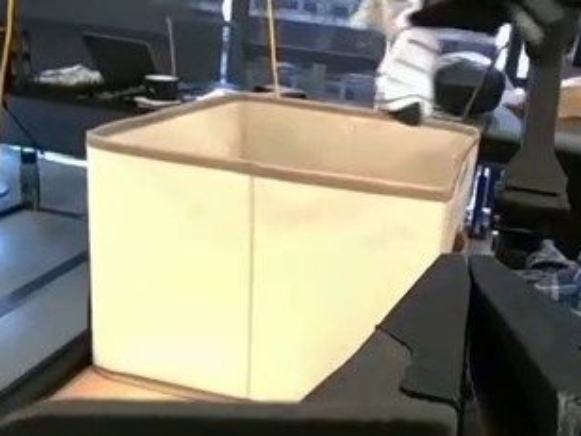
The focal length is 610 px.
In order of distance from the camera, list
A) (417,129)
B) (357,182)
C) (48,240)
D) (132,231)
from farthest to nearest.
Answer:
(48,240), (417,129), (132,231), (357,182)

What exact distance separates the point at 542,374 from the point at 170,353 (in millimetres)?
507

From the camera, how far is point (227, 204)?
1.539 ft

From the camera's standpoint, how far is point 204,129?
2.226 feet

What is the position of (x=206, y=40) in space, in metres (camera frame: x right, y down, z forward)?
(-0.468, -1.018, 3.562)

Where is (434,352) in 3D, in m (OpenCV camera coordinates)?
(0.016, 0.015, 0.067)

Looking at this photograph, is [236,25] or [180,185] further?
[236,25]

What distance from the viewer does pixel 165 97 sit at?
2.28 meters

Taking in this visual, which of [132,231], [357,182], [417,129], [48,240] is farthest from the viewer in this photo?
[48,240]

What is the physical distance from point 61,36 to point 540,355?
4.15 m

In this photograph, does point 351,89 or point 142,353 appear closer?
point 142,353

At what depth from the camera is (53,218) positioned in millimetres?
3408

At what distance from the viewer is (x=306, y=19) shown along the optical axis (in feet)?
11.12

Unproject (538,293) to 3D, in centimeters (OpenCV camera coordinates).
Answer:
(3.4, 1.1, 8.1)

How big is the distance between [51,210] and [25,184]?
269mm

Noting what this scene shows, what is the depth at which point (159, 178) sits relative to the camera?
0.48 m

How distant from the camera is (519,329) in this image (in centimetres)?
7.1

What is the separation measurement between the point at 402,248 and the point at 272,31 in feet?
10.29

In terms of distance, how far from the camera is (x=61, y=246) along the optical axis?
307.5cm

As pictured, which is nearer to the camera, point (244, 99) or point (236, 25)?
point (244, 99)

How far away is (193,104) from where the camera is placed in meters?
0.67

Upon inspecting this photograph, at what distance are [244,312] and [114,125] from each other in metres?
0.19

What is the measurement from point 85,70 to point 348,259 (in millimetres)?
2469
